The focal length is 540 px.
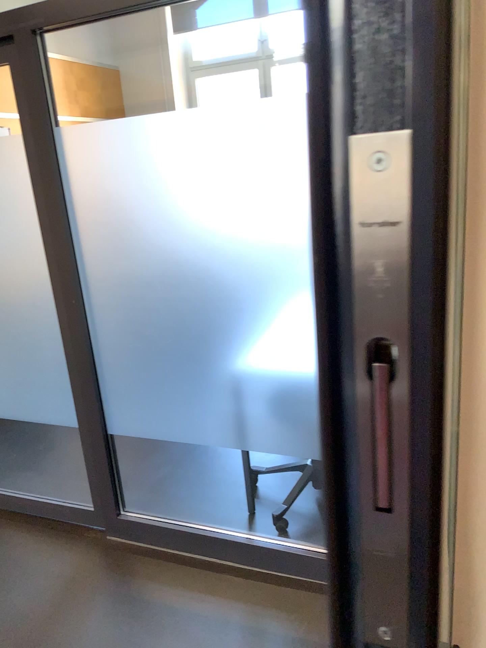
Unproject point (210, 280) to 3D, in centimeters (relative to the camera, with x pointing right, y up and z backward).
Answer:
(-11, 13, -190)

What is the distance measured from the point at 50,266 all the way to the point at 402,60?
2.03m

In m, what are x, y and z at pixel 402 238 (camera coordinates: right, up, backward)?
(0.08, 0.04, -0.28)

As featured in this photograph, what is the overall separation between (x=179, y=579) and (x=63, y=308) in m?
1.17

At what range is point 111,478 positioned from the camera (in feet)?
7.92

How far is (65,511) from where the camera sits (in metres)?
2.54

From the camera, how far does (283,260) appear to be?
69.8 inches

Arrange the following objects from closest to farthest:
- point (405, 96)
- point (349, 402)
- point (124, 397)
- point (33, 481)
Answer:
point (405, 96), point (349, 402), point (124, 397), point (33, 481)

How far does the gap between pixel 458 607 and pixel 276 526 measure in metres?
1.17

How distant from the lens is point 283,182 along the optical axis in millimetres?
1696

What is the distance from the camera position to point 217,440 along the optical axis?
2.07 metres

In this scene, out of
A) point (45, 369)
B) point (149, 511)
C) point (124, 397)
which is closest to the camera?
point (124, 397)

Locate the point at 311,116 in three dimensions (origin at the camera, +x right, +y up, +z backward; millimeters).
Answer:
(36, 104, -281)

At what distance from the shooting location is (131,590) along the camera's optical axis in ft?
6.90

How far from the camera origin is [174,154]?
71.2 inches

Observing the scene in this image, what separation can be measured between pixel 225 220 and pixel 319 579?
139 centimetres

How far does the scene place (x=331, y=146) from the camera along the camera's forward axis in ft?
0.91

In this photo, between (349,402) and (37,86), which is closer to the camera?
(349,402)

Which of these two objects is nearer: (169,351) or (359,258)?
(359,258)

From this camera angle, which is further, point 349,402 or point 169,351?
point 169,351

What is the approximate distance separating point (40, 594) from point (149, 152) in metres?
1.75

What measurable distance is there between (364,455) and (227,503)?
2.42 meters

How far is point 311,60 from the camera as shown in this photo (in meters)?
0.27
